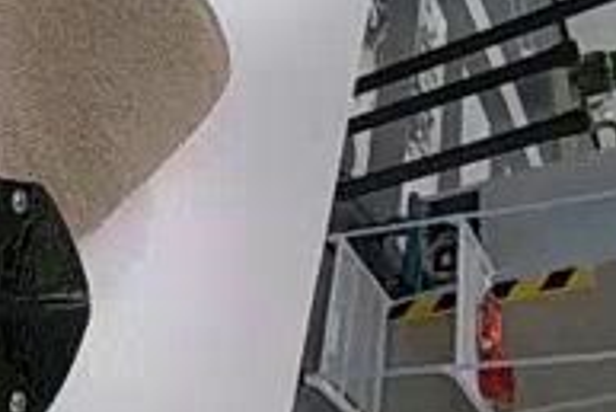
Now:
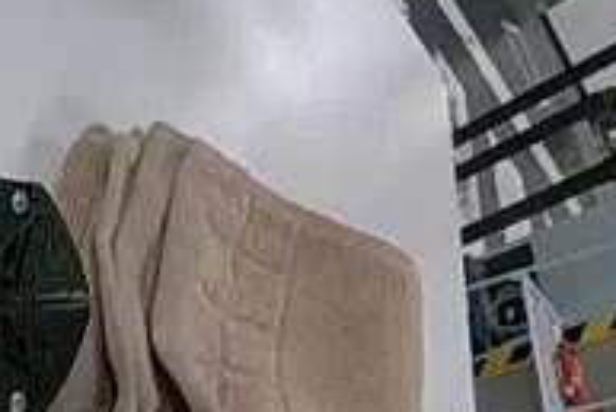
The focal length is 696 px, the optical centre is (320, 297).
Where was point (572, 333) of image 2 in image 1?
[502, 288]
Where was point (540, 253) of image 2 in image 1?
[487, 201]
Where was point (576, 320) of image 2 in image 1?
[508, 275]
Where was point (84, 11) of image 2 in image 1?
out of view
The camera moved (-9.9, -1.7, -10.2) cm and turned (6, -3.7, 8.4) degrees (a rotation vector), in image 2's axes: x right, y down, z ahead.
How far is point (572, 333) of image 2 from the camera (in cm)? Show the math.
In image 1: (502, 288)
Lens distortion: small
Without the rotation = (502, 288) rotated by (-6, 3.7, -8.4) degrees = (553, 331)
Parallax in x = 553 - 572 = -19 px
Pixels from centre = 553 - 320 = 233 px
Depth = (focal length · move right - pixels from centre · move ahead) / parallax = (696 · (-9.9) - 233 · (-10.2)) / (-19) = (-6890.4 - (-2376.6)) / (-19) = -4513.8 / (-19) = 237.6 cm
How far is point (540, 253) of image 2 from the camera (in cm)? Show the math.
In image 1: (487, 201)
Lens distortion: small
Without the rotation = (487, 201) rotated by (-6, 3.7, -8.4) degrees = (522, 247)
Parallax in x = 522 - 540 = -18 px
Pixels from centre = 522 - 320 = 202 px
Depth = (focal length · move right - pixels from centre · move ahead) / parallax = (696 · (-9.9) - 202 · (-10.2)) / (-18) = (-6890.4 - (-2060.4)) / (-18) = -4830 / (-18) = 268.3 cm
